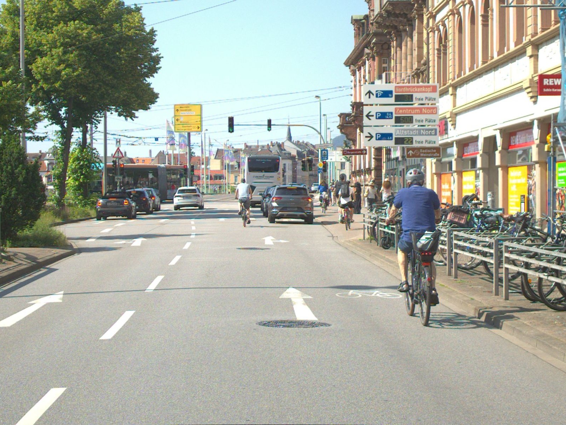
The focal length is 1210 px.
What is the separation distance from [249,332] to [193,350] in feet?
5.15

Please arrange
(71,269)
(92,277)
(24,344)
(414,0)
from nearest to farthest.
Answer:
(24,344) < (92,277) < (71,269) < (414,0)

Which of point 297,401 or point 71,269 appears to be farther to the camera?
point 71,269

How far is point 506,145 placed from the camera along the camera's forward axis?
39.8m

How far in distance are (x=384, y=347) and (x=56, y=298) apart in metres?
7.32

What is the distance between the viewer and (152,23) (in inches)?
2329

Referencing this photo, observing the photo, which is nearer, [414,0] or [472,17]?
[472,17]

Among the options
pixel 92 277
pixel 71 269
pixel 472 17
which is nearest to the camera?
pixel 92 277

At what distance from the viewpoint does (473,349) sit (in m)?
11.9

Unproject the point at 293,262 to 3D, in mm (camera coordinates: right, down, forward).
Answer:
(216, 991, 24153)

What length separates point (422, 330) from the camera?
13245mm

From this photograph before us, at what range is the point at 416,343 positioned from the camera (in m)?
12.2

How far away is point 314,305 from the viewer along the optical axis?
16.2 m

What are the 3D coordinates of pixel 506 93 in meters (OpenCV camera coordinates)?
(6.89, -3.64, 37.42)

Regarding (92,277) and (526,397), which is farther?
(92,277)

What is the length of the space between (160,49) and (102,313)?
45.5 m

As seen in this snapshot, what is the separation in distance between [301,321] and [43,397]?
16.6 ft

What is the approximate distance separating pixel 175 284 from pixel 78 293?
63.9 inches

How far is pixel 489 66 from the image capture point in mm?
39316

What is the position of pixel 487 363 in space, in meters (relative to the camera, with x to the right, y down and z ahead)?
(1.81, 1.33, 10.81)

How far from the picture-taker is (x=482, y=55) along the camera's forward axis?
1628 inches

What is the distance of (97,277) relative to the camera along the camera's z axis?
70.6ft

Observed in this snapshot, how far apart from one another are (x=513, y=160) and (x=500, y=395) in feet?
92.5
